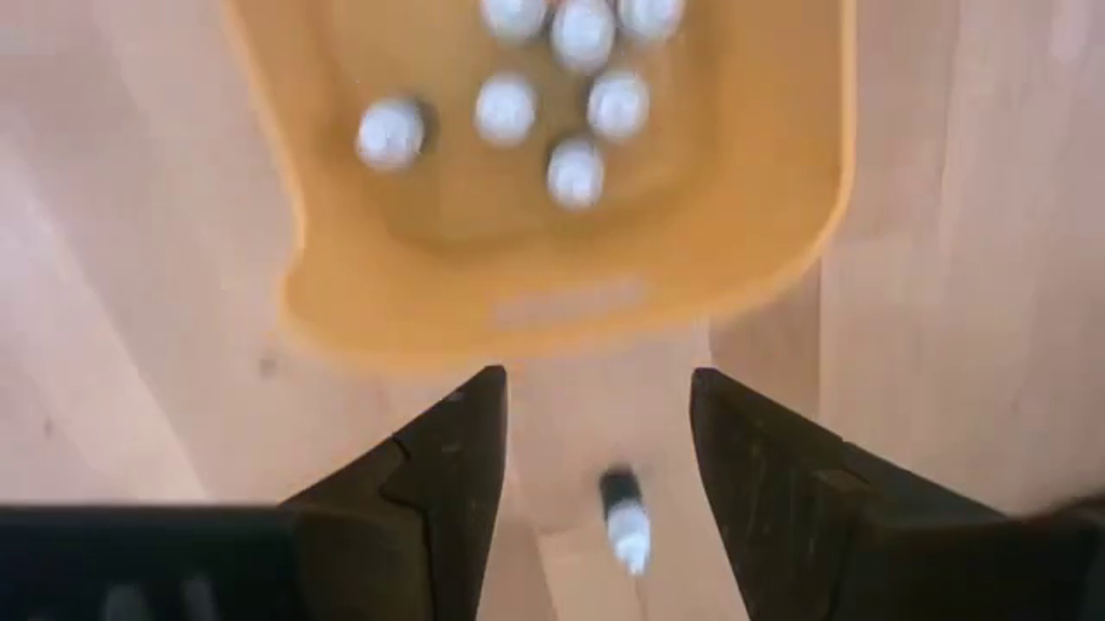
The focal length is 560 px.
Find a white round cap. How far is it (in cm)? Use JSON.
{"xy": [392, 128], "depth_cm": 15.7}
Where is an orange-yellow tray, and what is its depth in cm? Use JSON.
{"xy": [446, 275], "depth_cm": 18.3}
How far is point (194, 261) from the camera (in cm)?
21.1
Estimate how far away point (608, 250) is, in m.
0.185
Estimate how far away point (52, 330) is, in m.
0.220
